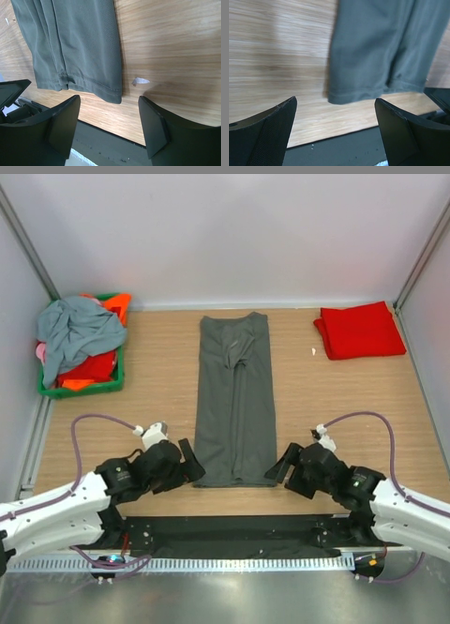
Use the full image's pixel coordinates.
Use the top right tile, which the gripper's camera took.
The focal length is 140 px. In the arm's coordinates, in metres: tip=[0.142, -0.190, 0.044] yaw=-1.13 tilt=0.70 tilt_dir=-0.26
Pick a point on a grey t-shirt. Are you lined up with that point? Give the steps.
Grey t-shirt: at (380, 52)
Where the gripper would land, going straight down: (323, 88)
Gap right in the picture: about 0.088 m
Gap up in the picture: about 0.042 m
Picture right, in the arm's axes = (cos(yaw), sin(yaw)) = (cos(-1.13), sin(-1.13)) = (0.427, -0.904)
Picture up, in the arm's axes = (-sin(yaw), cos(yaw)) = (0.904, 0.427)
Move = gap right * picture right + gap up * picture up = 0.088 * (0.427, -0.904) + 0.042 * (0.904, 0.427) = (0.076, -0.062) m
Goal = tip + move = (0.142, -0.190) + (0.076, -0.062) = (0.218, -0.252) m
Length of the move = sqrt(0.076^2 + (-0.062)^2) = 0.098 m
Lined up (within 0.02 m)? 0.098 >= 0.02, so no
